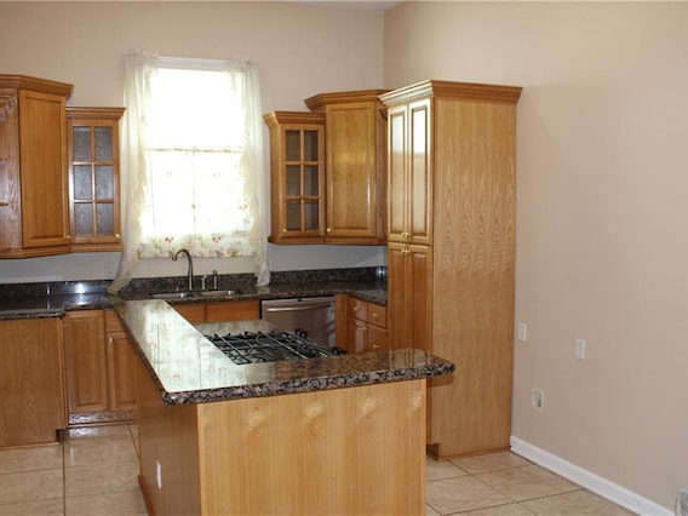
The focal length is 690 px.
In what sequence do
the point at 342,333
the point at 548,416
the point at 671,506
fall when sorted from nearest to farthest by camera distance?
the point at 671,506
the point at 548,416
the point at 342,333

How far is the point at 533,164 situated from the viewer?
4249 millimetres

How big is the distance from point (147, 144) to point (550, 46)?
123 inches

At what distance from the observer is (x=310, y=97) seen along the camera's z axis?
19.6 ft

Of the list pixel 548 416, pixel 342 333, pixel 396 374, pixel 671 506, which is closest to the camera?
pixel 396 374

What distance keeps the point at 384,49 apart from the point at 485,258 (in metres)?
2.74

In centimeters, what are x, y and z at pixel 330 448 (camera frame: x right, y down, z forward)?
(-5, 65, 234)

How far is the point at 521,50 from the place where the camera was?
4345 millimetres

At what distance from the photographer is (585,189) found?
386 centimetres

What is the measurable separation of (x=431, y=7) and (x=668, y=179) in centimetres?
270

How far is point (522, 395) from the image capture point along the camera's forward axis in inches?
174

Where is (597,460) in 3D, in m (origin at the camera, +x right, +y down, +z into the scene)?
(1.40, 1.12, 3.84)

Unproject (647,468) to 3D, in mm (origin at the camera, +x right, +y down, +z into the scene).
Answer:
(1533, 1063, 3518)

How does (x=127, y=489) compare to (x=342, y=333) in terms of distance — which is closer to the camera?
(x=127, y=489)

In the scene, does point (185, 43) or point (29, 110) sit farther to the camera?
point (185, 43)

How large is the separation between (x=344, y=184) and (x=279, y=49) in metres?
1.36

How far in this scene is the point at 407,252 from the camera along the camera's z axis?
4539 mm

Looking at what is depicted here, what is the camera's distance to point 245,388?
7.03 feet

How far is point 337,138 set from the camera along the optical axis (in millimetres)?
5594

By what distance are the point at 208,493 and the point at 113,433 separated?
9.89 feet

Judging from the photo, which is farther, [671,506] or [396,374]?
[671,506]

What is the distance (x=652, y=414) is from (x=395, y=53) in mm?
3781

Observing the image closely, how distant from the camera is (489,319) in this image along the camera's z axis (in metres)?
4.40
